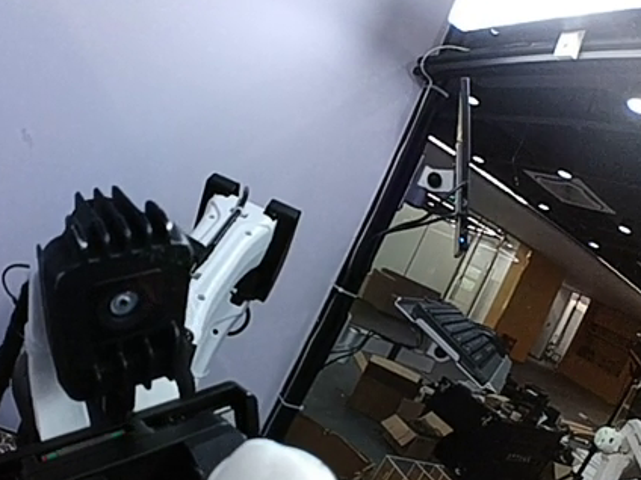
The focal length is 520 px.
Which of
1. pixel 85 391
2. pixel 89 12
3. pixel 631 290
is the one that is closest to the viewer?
pixel 85 391

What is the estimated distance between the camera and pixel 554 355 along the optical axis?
4.940 m

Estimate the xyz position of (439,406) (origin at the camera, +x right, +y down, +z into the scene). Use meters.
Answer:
(0.883, 1.201, 3.597)

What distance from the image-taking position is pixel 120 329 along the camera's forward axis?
11.9cm

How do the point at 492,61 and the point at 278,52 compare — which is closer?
the point at 492,61

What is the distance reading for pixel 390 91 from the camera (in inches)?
30.29

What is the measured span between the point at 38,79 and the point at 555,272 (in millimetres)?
5177

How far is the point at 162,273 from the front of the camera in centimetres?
12.0

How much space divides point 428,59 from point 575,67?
0.285 meters

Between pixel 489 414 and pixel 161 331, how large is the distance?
3.557 meters

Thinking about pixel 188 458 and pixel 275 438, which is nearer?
pixel 188 458

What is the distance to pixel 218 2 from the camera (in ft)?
2.129

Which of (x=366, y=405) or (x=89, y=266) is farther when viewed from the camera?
(x=366, y=405)

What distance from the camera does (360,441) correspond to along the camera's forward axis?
311.3 cm

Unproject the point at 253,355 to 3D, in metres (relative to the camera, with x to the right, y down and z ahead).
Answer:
(-0.102, 0.177, 0.779)

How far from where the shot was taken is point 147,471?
14.3 cm

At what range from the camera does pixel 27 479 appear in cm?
12.4

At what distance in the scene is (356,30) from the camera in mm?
729

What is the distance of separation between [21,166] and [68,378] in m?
0.596

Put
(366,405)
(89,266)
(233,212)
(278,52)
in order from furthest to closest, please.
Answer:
(366,405) → (278,52) → (233,212) → (89,266)

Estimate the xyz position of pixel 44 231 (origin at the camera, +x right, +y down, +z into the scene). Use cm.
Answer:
(-36.8, -1.4, 62.7)

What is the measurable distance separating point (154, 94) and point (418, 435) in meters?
3.137

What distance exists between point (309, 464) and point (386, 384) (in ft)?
12.296
